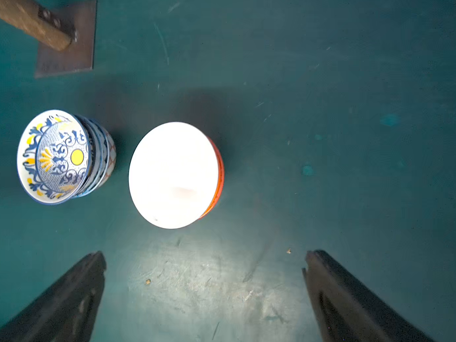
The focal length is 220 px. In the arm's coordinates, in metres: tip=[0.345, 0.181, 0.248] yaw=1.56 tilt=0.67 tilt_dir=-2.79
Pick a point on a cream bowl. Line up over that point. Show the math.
Cream bowl: pixel (173, 174)
Where the gripper would land: (248, 209)
Gap right in the image ≈ -0.079 m
Gap up in the image ≈ 0.044 m
Image right, in the arm's axes = (cos(yaw), sin(yaw)) = (cos(1.56), sin(1.56)) = (0.011, 1.000)
Image up, in the arm's axes = (-sin(yaw), cos(yaw)) = (-1.000, 0.011)
Move = gap right · image right + gap up · image up = -0.079 · (0.011, 1.000) + 0.044 · (-1.000, 0.011) = (-0.045, -0.079) m
Target = tip + move = (0.345, 0.181) + (-0.045, -0.079) = (0.300, 0.102) m
Length of the move = √((-0.045)² + (-0.079)²) = 0.091 m
Lined up to begin with (within 0.02 m)? 0.091 ≥ 0.02, so no
